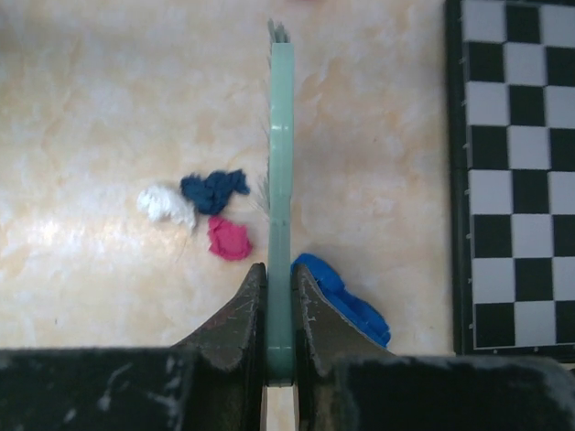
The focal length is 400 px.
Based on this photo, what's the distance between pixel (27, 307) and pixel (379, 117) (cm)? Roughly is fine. Approximately 31 centimetres.
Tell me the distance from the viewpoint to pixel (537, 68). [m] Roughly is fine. 0.33 metres from the camera.
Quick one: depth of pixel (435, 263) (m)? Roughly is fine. Approximately 0.33 metres.
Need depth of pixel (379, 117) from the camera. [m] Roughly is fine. That's 0.33 metres.
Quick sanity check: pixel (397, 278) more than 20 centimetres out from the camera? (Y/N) Y
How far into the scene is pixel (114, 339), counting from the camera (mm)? It's about 293 millimetres away.
